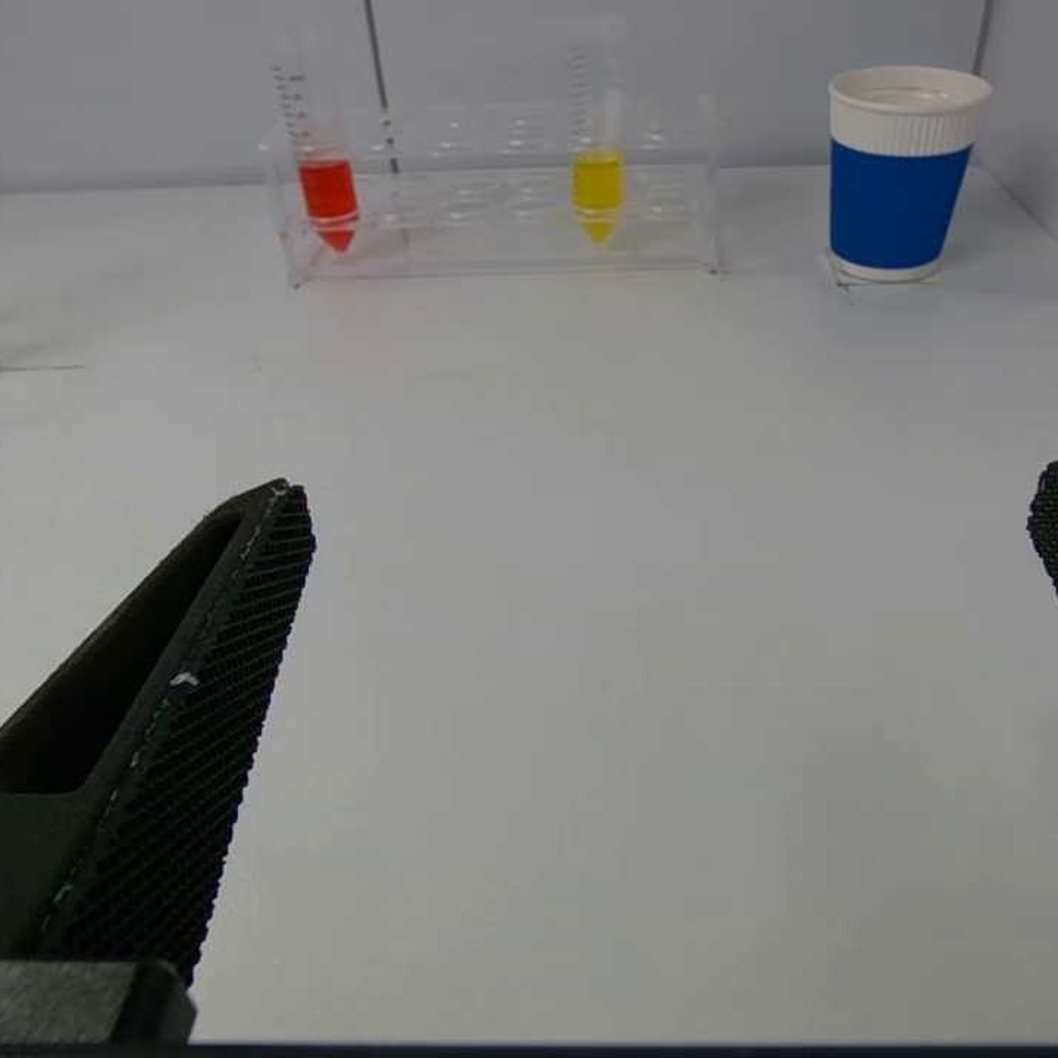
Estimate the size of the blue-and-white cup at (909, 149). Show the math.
Real size ≈ 10.8 cm
Edge pixels: (909, 66), (909, 279)
Size in the image = 279 − 66 = 213 px
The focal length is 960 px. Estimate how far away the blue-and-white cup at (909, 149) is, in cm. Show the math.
Distance from the camera = focal length × real size / size in the image = 960 × 10.8 / 213 = 48.7 cm
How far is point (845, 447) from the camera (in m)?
0.39
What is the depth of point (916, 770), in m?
0.26
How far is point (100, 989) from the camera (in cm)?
6.0
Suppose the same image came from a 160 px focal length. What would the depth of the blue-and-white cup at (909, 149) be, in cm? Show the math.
Distance from the camera = focal length × real size / size in the image = 160 × 10.8 / 213 = 8.1 cm
